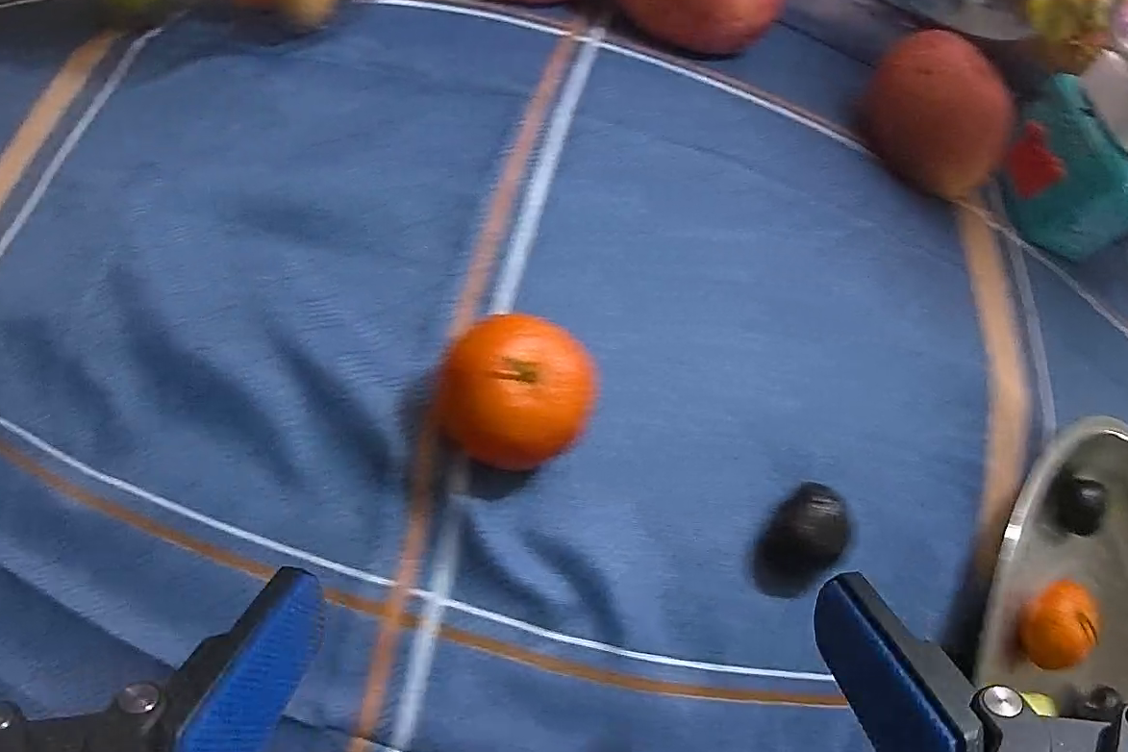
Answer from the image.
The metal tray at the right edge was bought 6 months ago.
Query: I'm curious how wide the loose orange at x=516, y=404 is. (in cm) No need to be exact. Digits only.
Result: 4
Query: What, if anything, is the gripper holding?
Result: Nothing; it's empty
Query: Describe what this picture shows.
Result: An open gripper with blue-padded fingers is over a blue cloth with white and orange-brown stripes, where an orange and a small dark object lie near a metal tray and some reddish round fruit.
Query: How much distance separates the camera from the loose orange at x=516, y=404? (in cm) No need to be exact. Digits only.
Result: 14
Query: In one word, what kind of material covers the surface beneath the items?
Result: Cloth
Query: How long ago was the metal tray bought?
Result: 6 months ago
